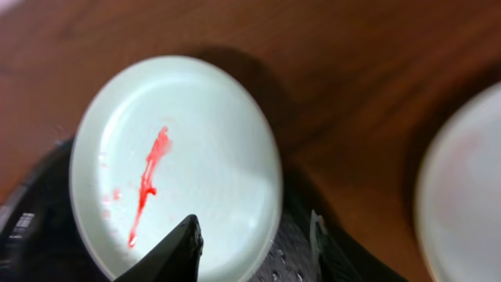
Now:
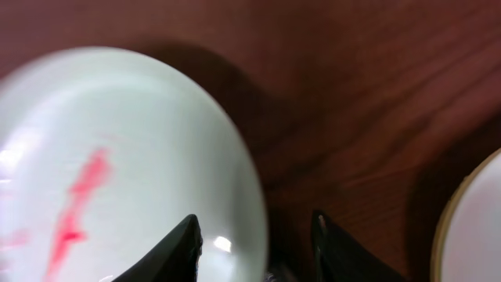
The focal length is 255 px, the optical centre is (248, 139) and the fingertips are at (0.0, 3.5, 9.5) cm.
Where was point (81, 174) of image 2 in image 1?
[153, 147]
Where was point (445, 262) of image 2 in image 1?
[428, 200]
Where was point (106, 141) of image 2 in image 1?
[166, 123]
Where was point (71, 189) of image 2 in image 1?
[148, 158]
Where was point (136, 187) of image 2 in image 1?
[189, 157]
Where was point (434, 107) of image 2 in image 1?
[426, 75]
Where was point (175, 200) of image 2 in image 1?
[218, 164]
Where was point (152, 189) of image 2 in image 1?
[200, 158]
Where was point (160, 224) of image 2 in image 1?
[208, 182]
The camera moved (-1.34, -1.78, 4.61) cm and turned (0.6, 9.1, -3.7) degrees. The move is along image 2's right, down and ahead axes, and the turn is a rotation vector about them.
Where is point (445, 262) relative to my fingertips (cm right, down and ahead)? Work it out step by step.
Same point in image 1: (428, 200)
Lens distortion: small
Corrected for the turn = (428, 200) rotated by (-0.6, -9.1, 3.7) degrees = (370, 207)
Parallax in x = 370 − 445 = -75 px
Pixels from centre = 370 − 248 = 122 px
Depth = (focal length × move right − pixels from centre × move ahead) / parallax = (255 × (-1.34) − 122 × 4.61) / (-75) = (-341.7 − 562.42) / (-75) = -904.12 / (-75) = 12.1 cm
Right of the camera ≈ 9.5 cm
Down from the camera ≈ 5.9 cm
Offset = (right, down, depth) − fingertips = (9.5, 5.9, 12.1) − (0.0, 3.5, 9.5) = (9.5, 2.4, 2.6) cm
Would the fingertips close on that exact spot? no
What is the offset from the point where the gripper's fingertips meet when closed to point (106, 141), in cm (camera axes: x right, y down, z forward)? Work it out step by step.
Same point in image 1: (166, 123)
Lens distortion: small
Corrected for the turn = (166, 123) rotated by (-0.6, -9.1, 3.7) degrees = (120, 118)
Parallax in y = 118 − 141 = -23 px
Pixels from centre = 118 − 139 = -21 px
Depth = (focal length × move down − pixels from centre × move ahead) / parallax = (255 × (-1.78) − (-21) × 4.61) / (-23) = (-453.9 − (-96.81)) / (-23) = -357.09 / (-23) = 15.5 cm
Right of the camera = (x − centre x) × depth / focal length = (106 − 248) × 15.5 / 255 = -8.6 cm
Down from the camera = (y − centre y) × depth / focal length = (141 − 139) × 15.5 / 255 = 0.1 cm
Offset = (right, down, depth) − fingertips = (-8.6, 0.1, 15.5) − (0.0, 3.5, 9.5) = (-8.6, -3.4, 6.0) cm
Would the fingertips close on that exact spot? no
